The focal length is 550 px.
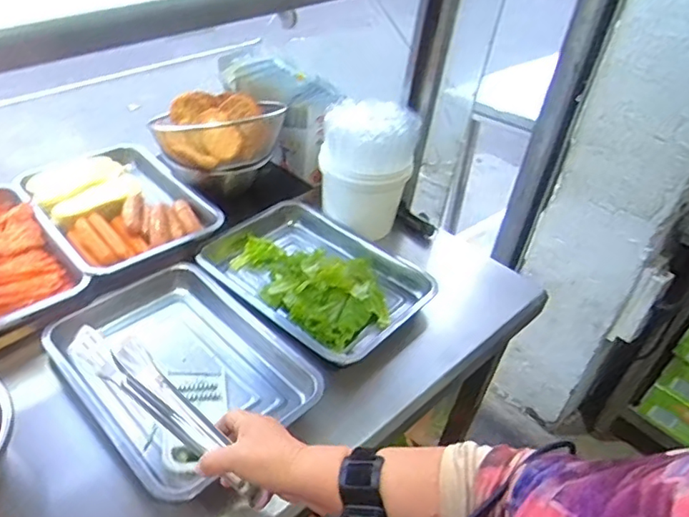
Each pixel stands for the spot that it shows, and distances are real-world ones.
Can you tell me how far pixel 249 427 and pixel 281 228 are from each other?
0.589 meters

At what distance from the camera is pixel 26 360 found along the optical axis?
0.722 metres

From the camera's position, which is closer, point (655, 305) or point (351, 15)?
point (351, 15)

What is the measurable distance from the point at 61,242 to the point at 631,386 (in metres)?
1.553

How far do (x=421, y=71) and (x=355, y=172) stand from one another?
0.199 meters

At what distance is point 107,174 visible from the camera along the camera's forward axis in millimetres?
987

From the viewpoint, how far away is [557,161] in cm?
142.6

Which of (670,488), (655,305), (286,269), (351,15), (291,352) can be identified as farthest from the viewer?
(655,305)

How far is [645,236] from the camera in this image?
4.496 feet

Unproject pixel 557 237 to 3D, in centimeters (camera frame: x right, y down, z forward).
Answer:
(54.4, -5.3, 151.1)

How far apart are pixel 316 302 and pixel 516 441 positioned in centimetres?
123.5

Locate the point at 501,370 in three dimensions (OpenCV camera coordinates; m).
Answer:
(0.484, 0.354, 1.808)

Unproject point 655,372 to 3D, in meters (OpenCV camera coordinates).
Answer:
(0.832, 0.311, 1.608)

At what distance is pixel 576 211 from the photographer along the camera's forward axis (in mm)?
1433

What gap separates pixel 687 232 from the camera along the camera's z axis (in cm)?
133.0

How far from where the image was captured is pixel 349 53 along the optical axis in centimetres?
112.1

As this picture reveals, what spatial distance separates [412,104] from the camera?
3.239ft

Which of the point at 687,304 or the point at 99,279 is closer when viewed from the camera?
the point at 99,279

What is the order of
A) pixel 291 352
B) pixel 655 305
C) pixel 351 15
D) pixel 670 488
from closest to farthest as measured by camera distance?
pixel 670 488
pixel 291 352
pixel 351 15
pixel 655 305

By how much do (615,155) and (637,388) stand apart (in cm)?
70.6

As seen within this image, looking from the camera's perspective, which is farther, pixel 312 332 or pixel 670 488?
pixel 312 332

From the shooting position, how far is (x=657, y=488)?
0.244m

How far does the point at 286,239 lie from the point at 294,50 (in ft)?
1.458
